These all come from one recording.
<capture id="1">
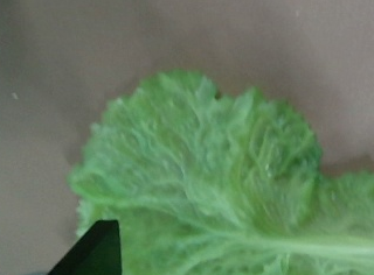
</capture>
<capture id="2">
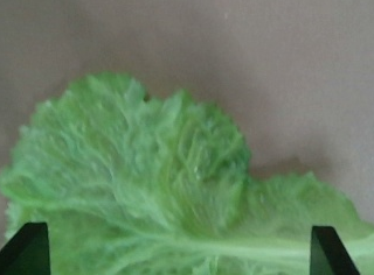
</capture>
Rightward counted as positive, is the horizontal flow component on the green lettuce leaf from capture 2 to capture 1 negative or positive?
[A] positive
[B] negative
A
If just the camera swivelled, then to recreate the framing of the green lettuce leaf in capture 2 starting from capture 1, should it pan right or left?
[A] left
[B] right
B
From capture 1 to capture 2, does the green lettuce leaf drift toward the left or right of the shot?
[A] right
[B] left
B
